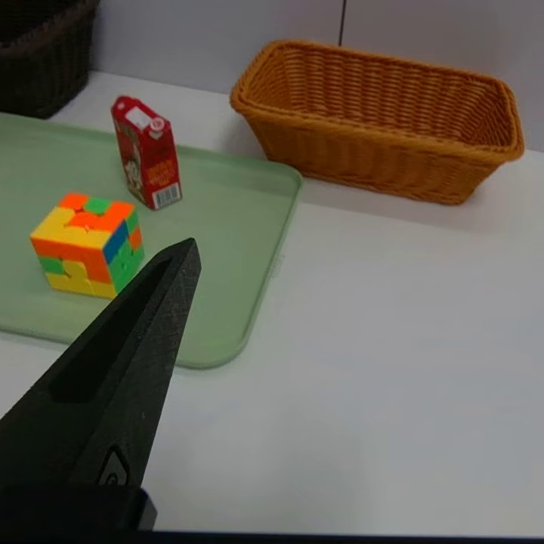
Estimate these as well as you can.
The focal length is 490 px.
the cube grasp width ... 3 inches
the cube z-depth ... 14 inches
